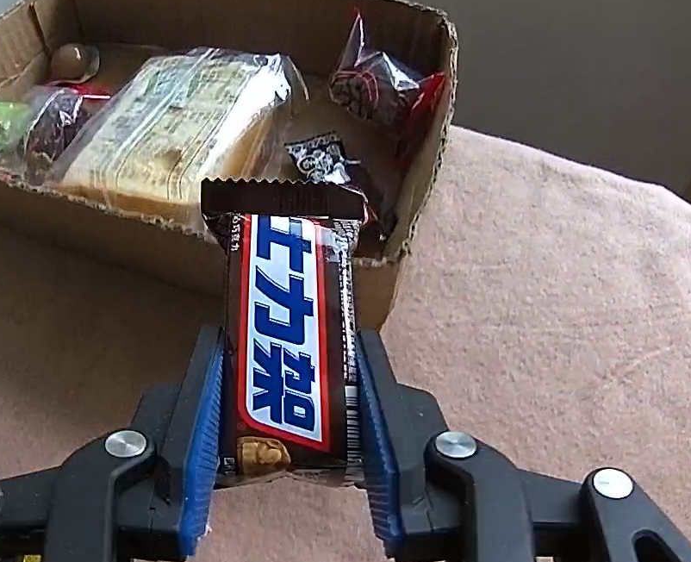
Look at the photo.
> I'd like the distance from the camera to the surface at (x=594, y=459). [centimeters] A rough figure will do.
20
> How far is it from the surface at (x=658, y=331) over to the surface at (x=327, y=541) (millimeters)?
185
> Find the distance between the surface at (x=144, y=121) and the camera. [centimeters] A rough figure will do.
22
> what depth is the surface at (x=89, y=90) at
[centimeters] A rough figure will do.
27
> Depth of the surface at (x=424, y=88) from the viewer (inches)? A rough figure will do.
9
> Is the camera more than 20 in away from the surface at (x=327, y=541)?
no
